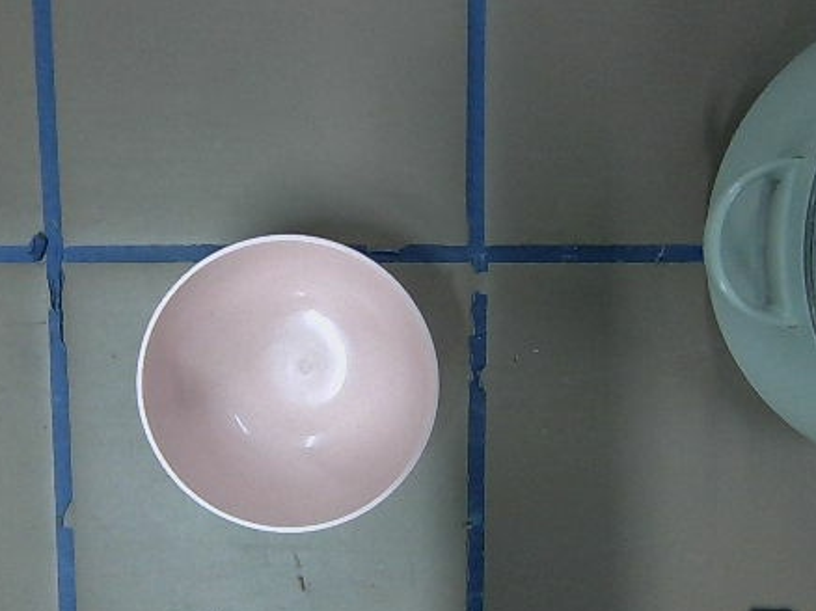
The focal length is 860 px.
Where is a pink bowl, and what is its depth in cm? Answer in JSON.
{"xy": [285, 380], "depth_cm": 48.6}
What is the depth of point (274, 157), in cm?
48.1
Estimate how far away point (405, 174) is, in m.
0.483
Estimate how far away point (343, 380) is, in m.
0.487
